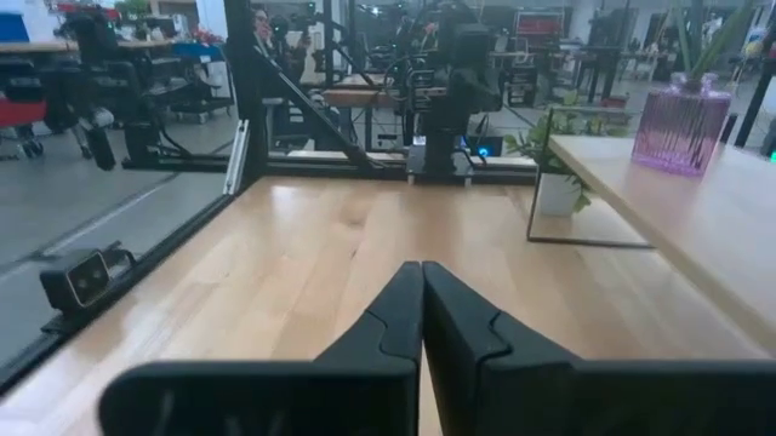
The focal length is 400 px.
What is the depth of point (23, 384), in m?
0.303
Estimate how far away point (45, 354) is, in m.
0.334
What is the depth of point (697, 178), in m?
0.336
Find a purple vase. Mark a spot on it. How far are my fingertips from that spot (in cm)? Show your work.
Where the fingertips would meet: pixel (424, 282), depth ≈ 10.9 cm
Purple vase: pixel (685, 109), depth ≈ 34.1 cm
Ahead = object depth − fingertip depth = 34.1 − 10.9 = 23.2 cm
Right of the fingertips ≈ 25.1 cm
Down from the fingertips ≈ -11.1 cm
Total distance = √(ahead² + right² + down²) = √(23.2² + 25.1² + (-11.1)²) = 35.9 cm
